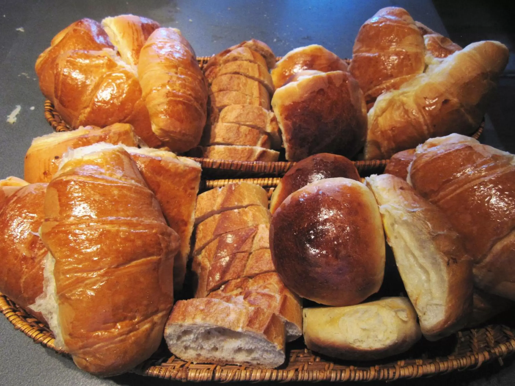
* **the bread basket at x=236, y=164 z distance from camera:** 36.7 cm.
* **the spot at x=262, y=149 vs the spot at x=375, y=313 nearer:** The spot at x=375, y=313.
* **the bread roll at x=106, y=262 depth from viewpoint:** 25.9 cm.
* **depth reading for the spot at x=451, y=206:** 28.6 cm.
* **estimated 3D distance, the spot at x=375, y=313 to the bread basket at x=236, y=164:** 16.1 cm.
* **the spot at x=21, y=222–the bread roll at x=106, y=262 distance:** 8.4 cm.
